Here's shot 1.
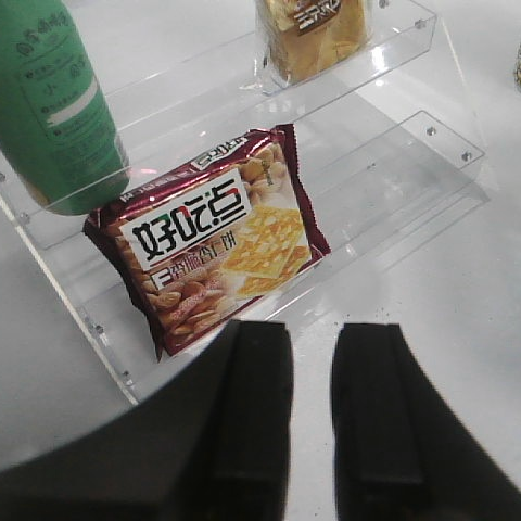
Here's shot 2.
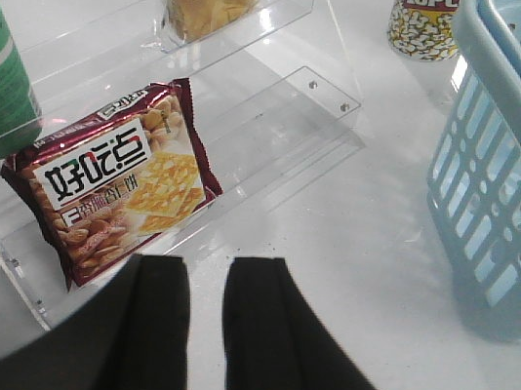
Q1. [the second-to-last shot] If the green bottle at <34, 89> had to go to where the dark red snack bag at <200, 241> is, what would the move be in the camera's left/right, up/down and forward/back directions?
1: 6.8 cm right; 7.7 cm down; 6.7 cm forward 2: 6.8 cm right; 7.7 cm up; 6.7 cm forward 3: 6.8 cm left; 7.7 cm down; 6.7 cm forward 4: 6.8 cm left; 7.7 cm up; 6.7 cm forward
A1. 1

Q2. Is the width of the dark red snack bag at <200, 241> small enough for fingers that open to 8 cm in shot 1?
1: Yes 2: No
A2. 2

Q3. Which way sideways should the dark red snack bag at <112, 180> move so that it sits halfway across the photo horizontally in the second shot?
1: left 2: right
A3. 2

